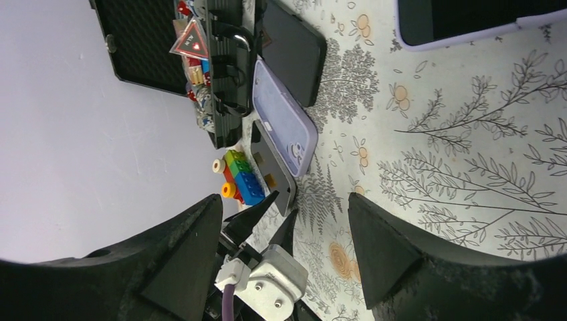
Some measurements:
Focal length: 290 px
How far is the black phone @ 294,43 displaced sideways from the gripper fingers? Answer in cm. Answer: right by 0.9
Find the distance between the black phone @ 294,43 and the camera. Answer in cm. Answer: 27.9
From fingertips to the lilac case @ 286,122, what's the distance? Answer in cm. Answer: 20.3
